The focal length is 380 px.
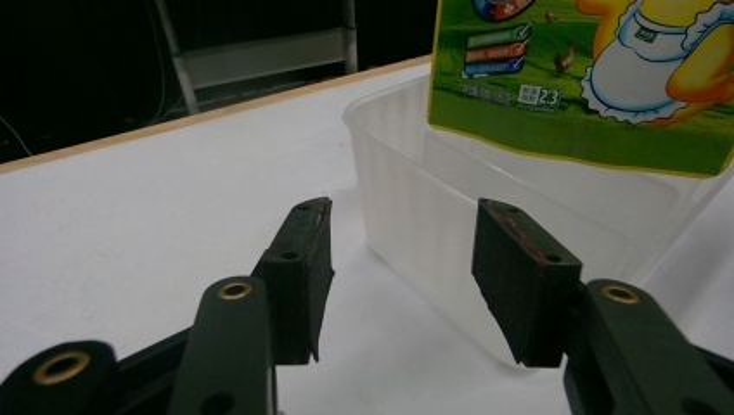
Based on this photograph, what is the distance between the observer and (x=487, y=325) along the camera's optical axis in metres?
0.180

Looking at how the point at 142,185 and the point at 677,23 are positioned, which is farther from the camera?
the point at 142,185

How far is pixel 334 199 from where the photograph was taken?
283 millimetres

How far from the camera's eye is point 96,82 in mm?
1296

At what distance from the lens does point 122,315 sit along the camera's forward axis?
0.204 m

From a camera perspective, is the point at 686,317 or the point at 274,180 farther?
the point at 274,180

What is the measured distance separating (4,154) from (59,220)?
1.637 metres

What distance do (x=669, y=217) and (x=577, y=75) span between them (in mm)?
92

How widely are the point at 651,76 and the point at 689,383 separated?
16.6cm

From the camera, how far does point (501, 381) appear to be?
17.7 cm

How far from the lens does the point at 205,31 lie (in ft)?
5.036

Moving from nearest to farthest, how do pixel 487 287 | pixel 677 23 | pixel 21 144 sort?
pixel 487 287
pixel 677 23
pixel 21 144

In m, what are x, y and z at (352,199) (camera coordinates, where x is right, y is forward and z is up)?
(-0.011, 0.283, 0.006)

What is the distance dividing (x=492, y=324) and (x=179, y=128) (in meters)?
0.338

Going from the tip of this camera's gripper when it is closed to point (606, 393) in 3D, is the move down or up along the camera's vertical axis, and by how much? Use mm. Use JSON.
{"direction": "down", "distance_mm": 23}

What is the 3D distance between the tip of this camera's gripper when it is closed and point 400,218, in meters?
0.082

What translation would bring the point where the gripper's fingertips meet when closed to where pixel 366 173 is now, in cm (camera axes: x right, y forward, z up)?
(-1.0, 8.8, 2.6)

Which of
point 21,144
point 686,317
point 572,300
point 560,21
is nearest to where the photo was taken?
point 572,300

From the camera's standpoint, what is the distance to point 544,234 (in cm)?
8.3

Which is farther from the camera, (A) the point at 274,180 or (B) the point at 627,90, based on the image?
(A) the point at 274,180

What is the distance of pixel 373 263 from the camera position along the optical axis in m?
0.234

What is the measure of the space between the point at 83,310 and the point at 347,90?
337mm

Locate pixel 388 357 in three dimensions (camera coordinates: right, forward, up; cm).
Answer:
(1.1, 18.6, -7.4)

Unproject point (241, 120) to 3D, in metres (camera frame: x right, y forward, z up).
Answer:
(-0.129, 0.383, 0.090)

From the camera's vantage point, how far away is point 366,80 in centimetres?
46.9

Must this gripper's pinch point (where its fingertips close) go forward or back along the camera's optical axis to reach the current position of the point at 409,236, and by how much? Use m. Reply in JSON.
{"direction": "forward", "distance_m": 0.084}

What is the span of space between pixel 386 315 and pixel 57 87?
1626mm
